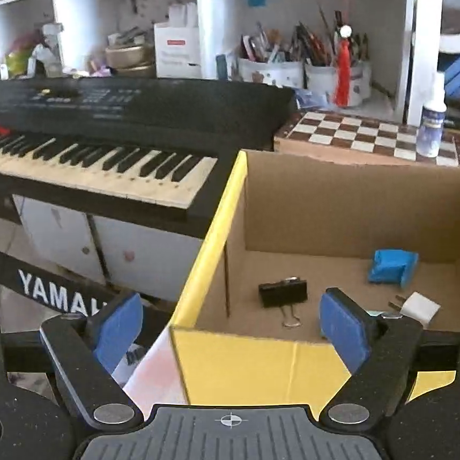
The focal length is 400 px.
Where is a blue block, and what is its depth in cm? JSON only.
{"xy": [391, 265], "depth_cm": 35.5}
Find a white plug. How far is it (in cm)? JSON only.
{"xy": [418, 306], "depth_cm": 30.6}
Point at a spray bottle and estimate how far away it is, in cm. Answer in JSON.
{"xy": [431, 121], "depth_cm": 47.7}
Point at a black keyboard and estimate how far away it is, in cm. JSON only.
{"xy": [102, 131], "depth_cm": 64.9}
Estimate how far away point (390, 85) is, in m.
0.814
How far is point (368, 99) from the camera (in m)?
0.821
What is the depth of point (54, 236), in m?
1.225
